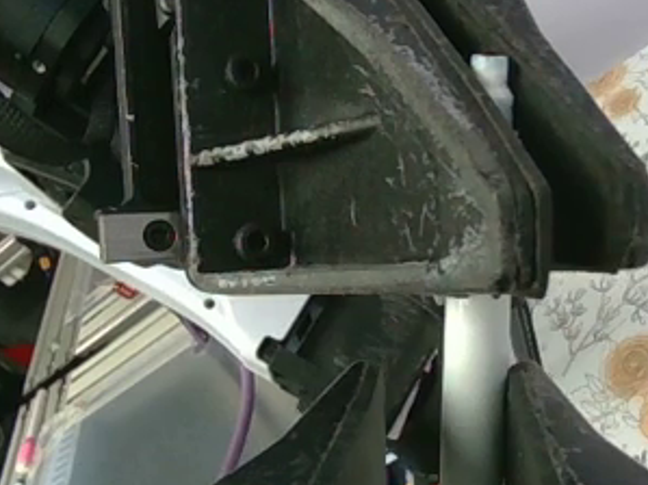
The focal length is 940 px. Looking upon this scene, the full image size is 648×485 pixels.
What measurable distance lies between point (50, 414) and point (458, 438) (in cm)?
91.4

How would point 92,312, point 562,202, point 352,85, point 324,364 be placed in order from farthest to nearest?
point 92,312
point 324,364
point 352,85
point 562,202

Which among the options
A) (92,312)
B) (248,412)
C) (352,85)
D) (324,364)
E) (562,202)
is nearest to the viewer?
(562,202)

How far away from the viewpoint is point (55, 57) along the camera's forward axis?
0.245 m

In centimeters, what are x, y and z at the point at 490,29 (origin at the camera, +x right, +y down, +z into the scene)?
(2.4, -3.0, 13.2)

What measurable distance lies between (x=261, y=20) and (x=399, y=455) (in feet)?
1.300

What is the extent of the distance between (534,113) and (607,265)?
0.023m

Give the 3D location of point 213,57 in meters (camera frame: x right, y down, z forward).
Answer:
(-0.019, -0.032, 0.169)

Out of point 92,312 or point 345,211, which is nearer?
point 345,211

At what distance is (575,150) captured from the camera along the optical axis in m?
0.115

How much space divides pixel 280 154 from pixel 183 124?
0.062 ft

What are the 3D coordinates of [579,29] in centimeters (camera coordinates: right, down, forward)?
(20.2, -16.8, 72.3)

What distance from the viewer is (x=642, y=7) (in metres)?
0.710

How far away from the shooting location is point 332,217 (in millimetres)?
151

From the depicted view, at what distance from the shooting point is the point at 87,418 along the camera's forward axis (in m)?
0.929

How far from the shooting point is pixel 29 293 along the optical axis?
1.391 metres

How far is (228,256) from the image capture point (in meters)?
0.166

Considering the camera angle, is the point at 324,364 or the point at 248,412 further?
the point at 248,412

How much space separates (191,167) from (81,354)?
90.6cm

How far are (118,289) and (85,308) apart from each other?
2.45 inches

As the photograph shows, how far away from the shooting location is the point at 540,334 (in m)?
0.570

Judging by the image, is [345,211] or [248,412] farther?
[248,412]

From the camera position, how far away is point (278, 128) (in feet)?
0.557
